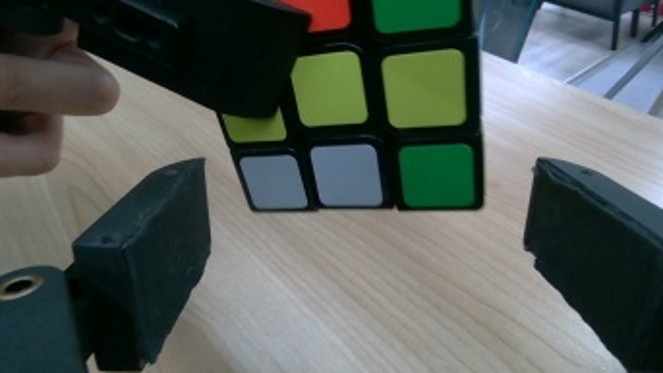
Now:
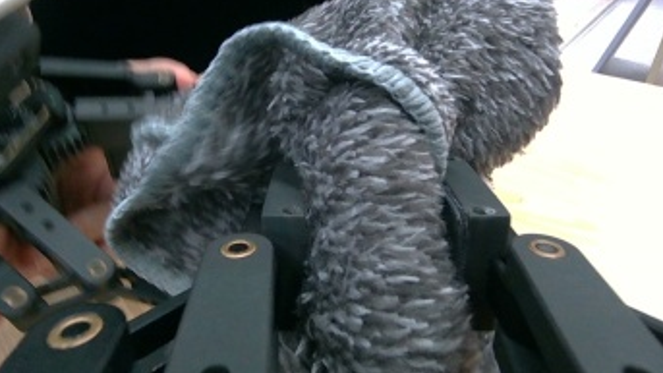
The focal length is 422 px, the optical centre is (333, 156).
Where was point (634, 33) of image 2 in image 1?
[627, 90]
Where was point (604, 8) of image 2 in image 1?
[599, 61]
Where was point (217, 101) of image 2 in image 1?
out of view
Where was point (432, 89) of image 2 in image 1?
out of view
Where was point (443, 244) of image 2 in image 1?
moved
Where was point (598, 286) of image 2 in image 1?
on the gripper
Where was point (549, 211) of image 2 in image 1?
hidden
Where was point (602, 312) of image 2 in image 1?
on the gripper
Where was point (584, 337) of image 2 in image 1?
on the gripper
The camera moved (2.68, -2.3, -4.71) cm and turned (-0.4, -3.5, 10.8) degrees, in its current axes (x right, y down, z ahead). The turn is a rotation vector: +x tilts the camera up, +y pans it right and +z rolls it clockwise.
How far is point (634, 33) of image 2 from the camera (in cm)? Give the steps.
Match in image 1: (627, 90)
Lens distortion: small
Without the rotation = (627, 90) rotated by (0.4, 3.5, -10.8) degrees = (648, 25)
Disparity in x = 648 - 634 = 14 px
Pixels from centre = 648 - 333 = 315 px
Depth = (focal length · move right - pixels from centre · move ahead) / disparity = (422 · 2.68 - 315 · (-4.71)) / 14 = (1130.96 - (-1483.65)) / 14 = 2614.61 / 14 = 186.8 cm
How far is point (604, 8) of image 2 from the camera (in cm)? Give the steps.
Match in image 1: (599, 61)
Lens distortion: small
Without the rotation = (599, 61) rotated by (0.4, 3.5, -10.8) degrees = (613, 1)
Disparity in x = 613 - 604 = 9 px, too small to triangulate
Estimated depth ≈ 247.8 cm
